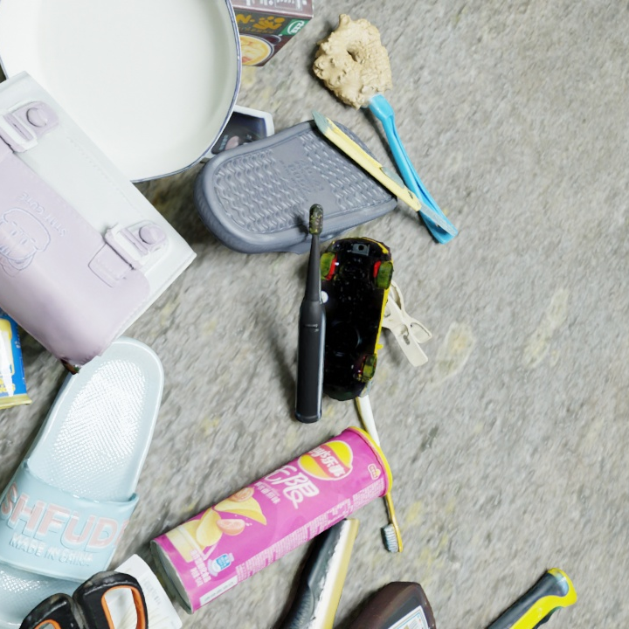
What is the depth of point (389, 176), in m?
0.768
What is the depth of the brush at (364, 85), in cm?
82.3
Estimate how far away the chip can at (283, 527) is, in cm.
70.3
